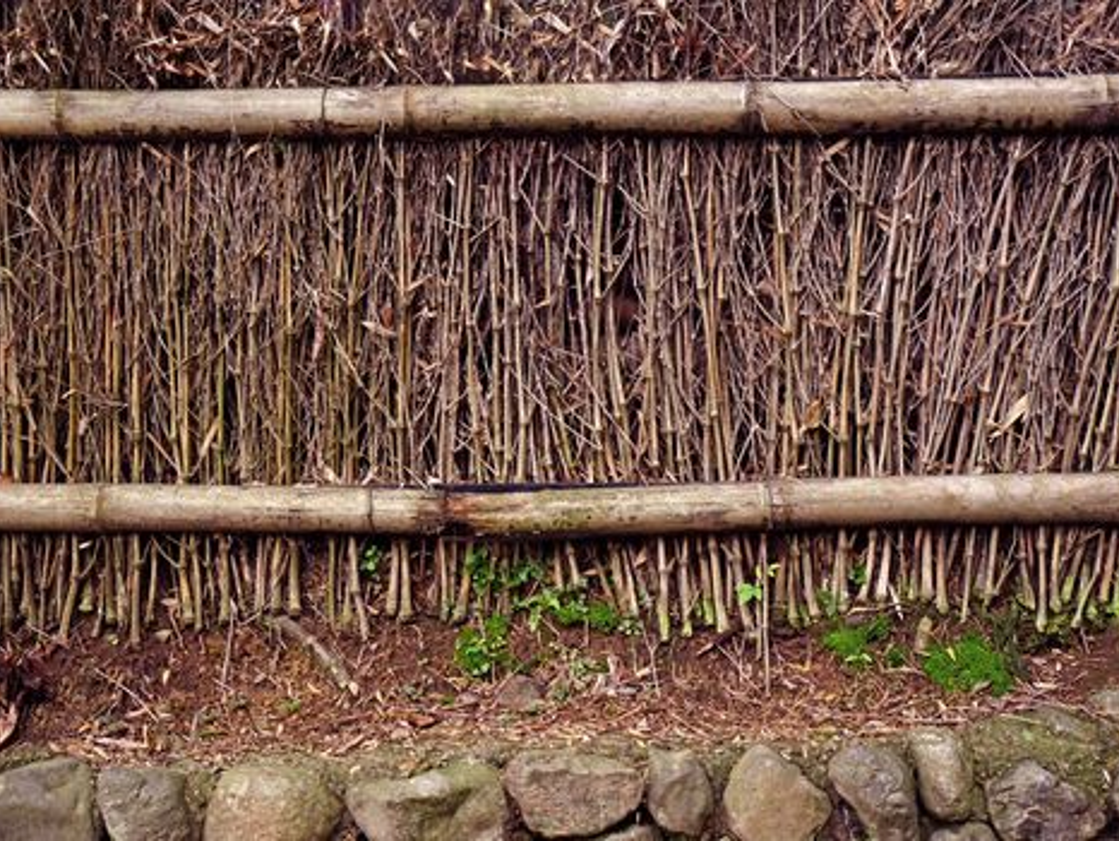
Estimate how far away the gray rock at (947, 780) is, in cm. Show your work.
Opposite edges: (933, 726), (956, 822)
Actual size: about 27.3 cm
Apparent size = sqrt((956 - 933)^2 + (822 - 726)^2) = 99 px
Focal length: about 1180 px
Depth = focal length * actual size / apparent size = 1180 * 27.3 / 99 = 325.4 cm
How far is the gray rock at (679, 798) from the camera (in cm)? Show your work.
Opposite edges: (679, 750), (680, 836)
Actual size: about 23.7 cm
Apparent size = sqrt((680 - 679)^2 + (836 - 750)^2) = 86 px
Depth = focal length * actual size / apparent size = 1180 * 23.7 / 86 = 325.2 cm
